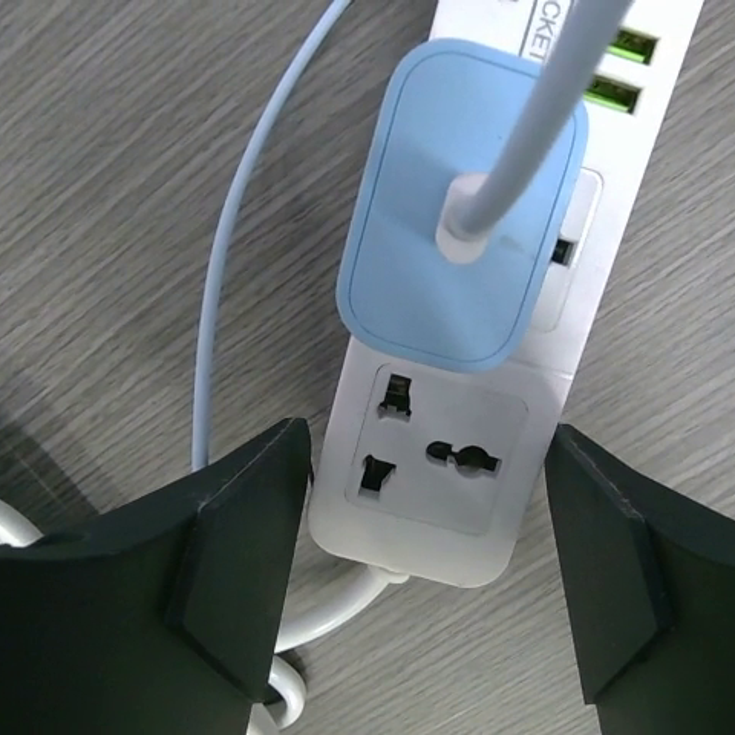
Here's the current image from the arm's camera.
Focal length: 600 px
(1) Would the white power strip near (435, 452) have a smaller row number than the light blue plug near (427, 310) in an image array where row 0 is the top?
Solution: no
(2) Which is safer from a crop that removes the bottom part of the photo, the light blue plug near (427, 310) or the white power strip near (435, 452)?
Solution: the light blue plug
